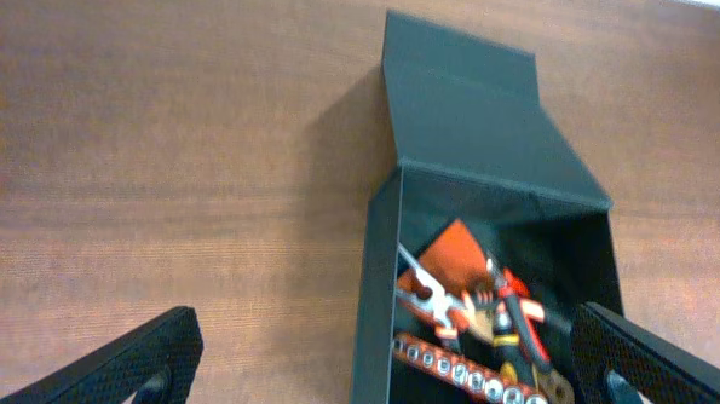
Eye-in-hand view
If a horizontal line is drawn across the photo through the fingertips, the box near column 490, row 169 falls above it.
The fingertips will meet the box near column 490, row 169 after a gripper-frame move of 82 mm right, 55 mm down and 220 mm forward.
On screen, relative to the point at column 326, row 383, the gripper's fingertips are higher.
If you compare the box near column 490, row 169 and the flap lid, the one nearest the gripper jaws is the box.
